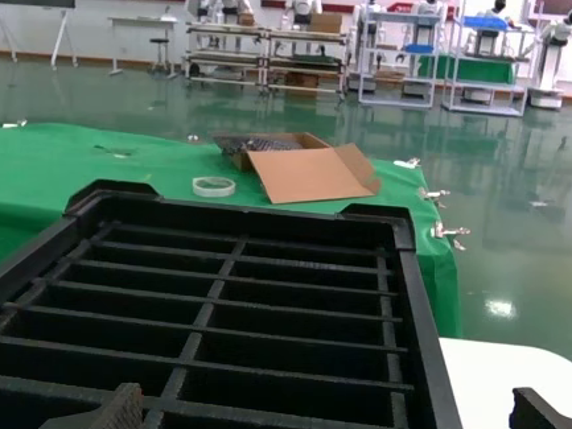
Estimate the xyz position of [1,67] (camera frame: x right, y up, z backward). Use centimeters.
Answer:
(-347.3, 179.2, -622.6)

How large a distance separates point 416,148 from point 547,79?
259.2cm

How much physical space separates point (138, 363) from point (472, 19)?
5884 millimetres

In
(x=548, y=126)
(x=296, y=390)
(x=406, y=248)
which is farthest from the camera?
(x=548, y=126)

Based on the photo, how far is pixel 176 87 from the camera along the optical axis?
5823mm

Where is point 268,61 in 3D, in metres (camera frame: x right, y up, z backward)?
(-0.196, 1.747, -5.802)

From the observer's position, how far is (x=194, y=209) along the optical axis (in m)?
0.535

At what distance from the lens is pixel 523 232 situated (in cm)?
296.3

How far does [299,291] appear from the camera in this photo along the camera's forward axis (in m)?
0.442

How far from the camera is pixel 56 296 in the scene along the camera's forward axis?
420 mm

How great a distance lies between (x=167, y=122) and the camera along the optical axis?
4492mm

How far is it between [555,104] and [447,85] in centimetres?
135.7

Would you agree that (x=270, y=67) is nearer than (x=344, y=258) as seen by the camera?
No

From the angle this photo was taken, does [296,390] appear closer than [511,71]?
Yes

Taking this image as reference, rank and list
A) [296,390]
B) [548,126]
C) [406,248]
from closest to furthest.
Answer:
[296,390]
[406,248]
[548,126]

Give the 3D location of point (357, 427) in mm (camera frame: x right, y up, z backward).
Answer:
(40, -118, -295)

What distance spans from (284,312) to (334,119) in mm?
4726

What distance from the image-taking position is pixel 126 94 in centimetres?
539.0

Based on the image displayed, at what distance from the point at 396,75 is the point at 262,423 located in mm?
5983

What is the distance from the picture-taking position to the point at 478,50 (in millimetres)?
5497

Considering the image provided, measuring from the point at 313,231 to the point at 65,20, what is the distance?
6.993 metres

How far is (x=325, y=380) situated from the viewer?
33.6 cm

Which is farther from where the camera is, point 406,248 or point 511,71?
point 511,71
